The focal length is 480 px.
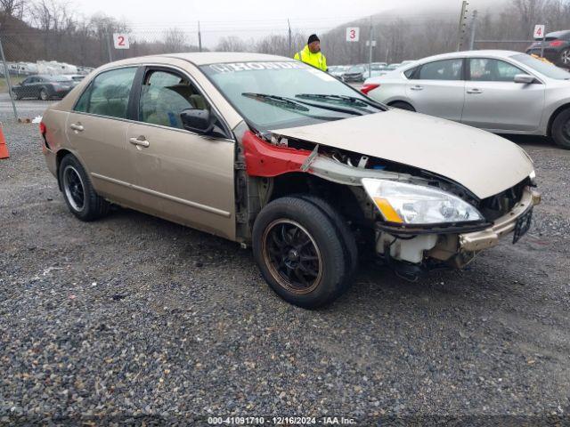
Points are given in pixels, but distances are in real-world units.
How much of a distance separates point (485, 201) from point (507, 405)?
3.94 ft

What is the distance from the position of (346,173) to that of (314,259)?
23.3 inches

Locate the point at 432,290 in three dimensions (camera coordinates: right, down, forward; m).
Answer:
(1.05, 0.55, 3.47)

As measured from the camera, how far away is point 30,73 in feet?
91.7

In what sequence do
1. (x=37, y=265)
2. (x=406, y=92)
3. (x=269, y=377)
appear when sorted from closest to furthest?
(x=269, y=377), (x=37, y=265), (x=406, y=92)

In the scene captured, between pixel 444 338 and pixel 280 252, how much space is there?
3.80 feet

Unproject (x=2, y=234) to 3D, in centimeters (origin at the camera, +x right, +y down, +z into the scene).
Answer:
(-278, 21, 477)

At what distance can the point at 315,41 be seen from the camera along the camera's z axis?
8125 millimetres

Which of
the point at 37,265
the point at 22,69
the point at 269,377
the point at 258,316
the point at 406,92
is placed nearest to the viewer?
the point at 269,377

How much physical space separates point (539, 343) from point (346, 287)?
1160 mm

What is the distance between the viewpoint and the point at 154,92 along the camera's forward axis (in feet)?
13.3

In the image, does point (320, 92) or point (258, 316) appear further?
point (320, 92)

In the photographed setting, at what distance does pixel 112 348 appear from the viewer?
9.34 ft

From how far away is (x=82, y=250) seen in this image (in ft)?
14.1

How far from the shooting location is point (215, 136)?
3.45 metres

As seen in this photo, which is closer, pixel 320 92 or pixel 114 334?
pixel 114 334

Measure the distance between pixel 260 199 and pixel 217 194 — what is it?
1.07 feet

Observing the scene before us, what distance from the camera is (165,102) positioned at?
395 cm

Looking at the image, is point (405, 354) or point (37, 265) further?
point (37, 265)

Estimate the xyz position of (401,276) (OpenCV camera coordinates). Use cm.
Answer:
(72, 39, 298)

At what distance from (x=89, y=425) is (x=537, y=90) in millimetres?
7512

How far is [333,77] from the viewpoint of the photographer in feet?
15.3

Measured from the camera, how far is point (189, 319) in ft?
10.2
